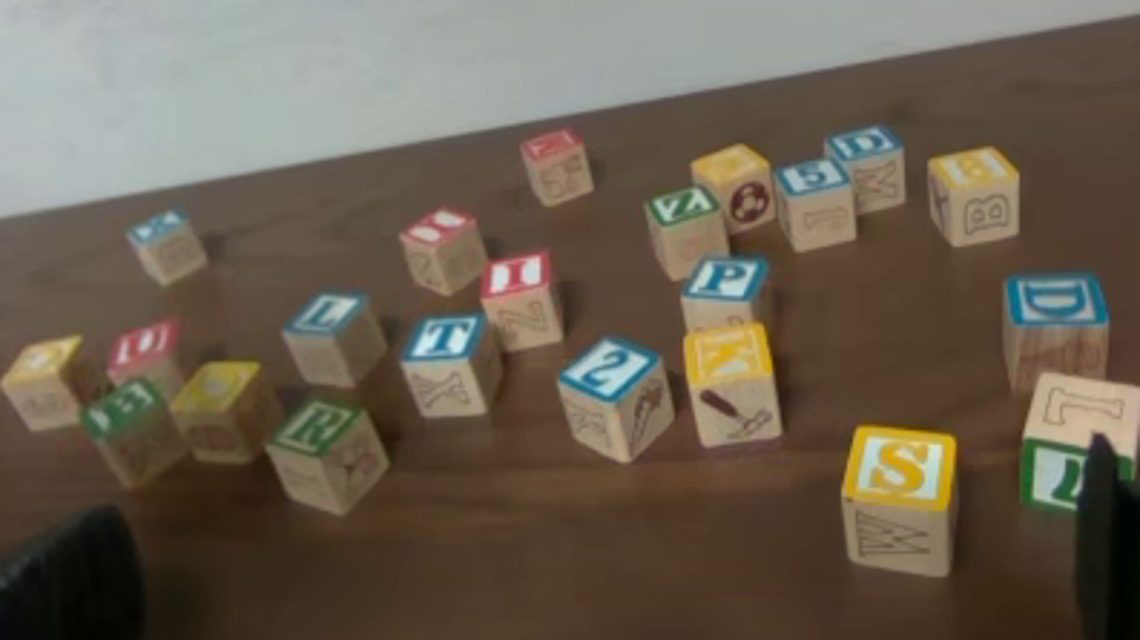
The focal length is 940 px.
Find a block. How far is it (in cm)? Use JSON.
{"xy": [903, 460], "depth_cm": 27.8}
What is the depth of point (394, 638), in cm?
29.9
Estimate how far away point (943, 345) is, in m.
0.36
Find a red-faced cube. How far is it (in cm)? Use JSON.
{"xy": [521, 299], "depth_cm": 40.2}
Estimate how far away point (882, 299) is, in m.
0.39
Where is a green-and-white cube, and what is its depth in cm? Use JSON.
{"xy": [328, 452], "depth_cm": 34.1}
